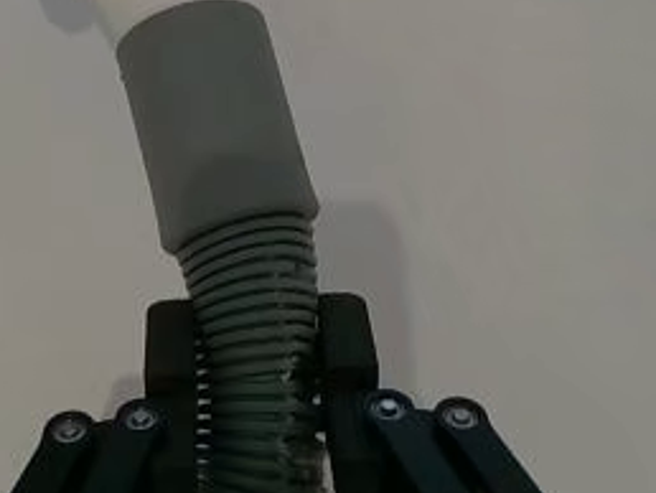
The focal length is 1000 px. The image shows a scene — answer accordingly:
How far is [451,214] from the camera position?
26.6 cm

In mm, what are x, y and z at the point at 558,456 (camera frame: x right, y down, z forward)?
(52, 48, 245)

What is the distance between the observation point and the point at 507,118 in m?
0.283

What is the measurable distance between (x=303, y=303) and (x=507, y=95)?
14.9 centimetres

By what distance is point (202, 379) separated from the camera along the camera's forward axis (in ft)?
0.512

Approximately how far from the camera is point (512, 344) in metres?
0.254

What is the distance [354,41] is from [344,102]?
0.022 m

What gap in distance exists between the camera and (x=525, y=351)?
0.254m

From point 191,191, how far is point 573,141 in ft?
0.510

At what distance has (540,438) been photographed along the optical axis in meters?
0.246

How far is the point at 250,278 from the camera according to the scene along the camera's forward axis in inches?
6.18

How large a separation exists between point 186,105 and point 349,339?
0.045 m

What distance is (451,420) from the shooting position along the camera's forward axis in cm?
15.2

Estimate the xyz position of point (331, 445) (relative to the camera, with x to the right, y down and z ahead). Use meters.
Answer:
(0.000, 0.029, 0.151)

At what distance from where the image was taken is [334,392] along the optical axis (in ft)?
0.511

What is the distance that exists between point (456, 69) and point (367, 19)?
3.0cm

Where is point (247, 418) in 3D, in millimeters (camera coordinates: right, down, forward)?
(-12, 25, 154)
